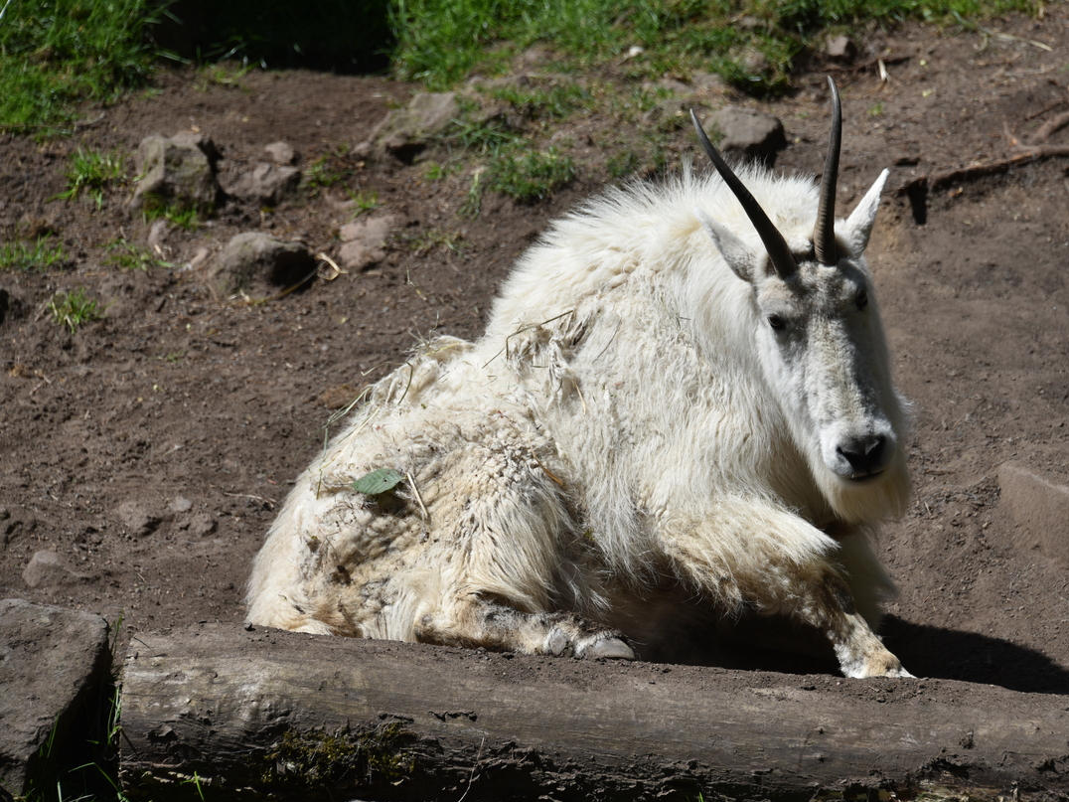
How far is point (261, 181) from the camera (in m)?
9.070
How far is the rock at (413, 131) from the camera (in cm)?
925.0
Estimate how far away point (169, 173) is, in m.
9.053
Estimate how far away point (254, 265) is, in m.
8.911
